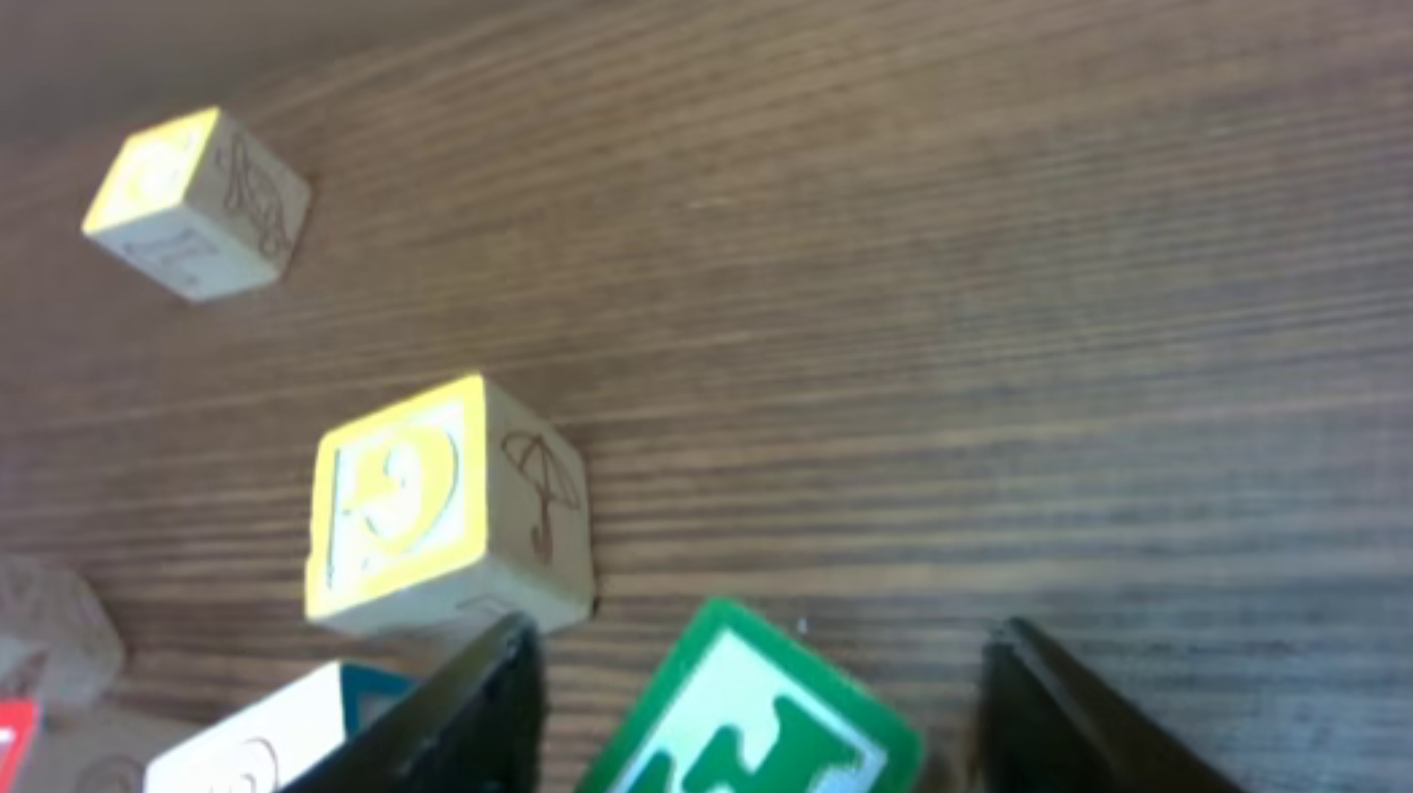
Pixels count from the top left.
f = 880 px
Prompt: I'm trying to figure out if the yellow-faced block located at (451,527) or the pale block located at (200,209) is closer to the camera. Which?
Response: Should be the yellow-faced block.

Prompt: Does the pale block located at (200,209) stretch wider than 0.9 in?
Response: yes

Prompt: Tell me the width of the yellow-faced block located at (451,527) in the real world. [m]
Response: roughly 0.041 m

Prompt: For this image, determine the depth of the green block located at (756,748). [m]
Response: 0.090 m, roughly.

